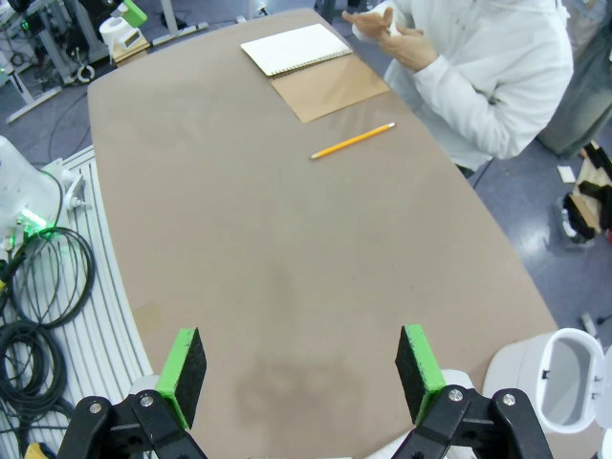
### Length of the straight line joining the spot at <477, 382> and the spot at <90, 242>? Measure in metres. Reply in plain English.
The real-world distance between the spot at <477, 382> and the spot at <90, 242> is approximately 0.779 meters.

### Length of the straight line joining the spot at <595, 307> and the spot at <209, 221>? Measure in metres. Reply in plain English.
The real-world distance between the spot at <595, 307> and the spot at <209, 221> is approximately 2.017 meters.

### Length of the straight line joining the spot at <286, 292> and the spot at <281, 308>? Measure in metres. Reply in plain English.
The real-world distance between the spot at <286, 292> and the spot at <281, 308> is approximately 0.024 meters.

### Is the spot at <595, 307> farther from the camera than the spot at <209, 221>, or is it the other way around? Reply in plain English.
For the spot at <595, 307> versus the spot at <209, 221>, the deeper object is the spot at <595, 307>.

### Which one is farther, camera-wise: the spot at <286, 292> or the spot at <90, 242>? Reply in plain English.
Depth comparison of the spot at <286, 292> and the spot at <90, 242>: the farther is the spot at <90, 242>.

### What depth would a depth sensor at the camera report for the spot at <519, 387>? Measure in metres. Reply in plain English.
Looking through the camera, the spot at <519, 387> is about 0.343 meters away.

